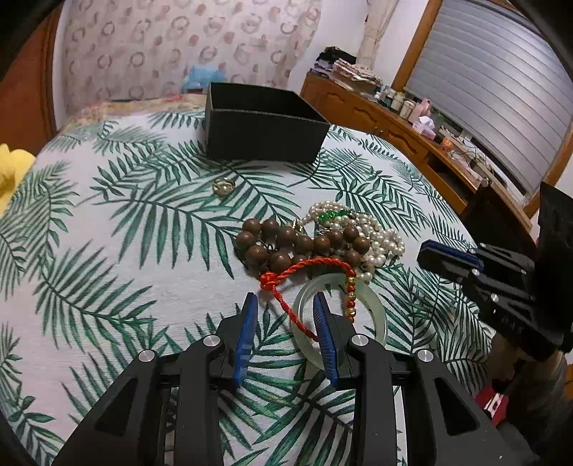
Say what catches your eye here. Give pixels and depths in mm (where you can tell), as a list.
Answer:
- gold ring [223,186]
- black box [261,127]: 193 mm
- wooden dresser [376,114]: 1239 mm
- red cord bracelet [268,281]
- pearl necklace [380,236]
- pale jade bangle [376,308]

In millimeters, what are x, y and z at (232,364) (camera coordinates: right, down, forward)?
(-19, 43, 69)

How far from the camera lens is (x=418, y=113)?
45.15 inches

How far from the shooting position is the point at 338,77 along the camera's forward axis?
1.440 m

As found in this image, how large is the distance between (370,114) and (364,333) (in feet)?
5.249

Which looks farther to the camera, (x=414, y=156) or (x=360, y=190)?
(x=414, y=156)

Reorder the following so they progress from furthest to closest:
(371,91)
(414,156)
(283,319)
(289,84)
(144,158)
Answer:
(289,84) → (371,91) → (414,156) → (144,158) → (283,319)

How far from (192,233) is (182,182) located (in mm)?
61

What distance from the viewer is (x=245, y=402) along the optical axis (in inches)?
3.71

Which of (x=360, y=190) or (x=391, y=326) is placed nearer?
(x=391, y=326)

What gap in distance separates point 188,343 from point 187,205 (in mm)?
107

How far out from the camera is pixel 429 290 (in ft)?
0.604

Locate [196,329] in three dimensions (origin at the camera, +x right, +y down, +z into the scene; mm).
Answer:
(-51, 49, 111)

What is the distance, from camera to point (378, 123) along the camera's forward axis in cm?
125.2

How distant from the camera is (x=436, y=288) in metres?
0.189

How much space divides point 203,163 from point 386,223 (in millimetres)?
205

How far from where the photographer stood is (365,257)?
0.545ft

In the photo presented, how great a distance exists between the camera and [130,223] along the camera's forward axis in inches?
5.38
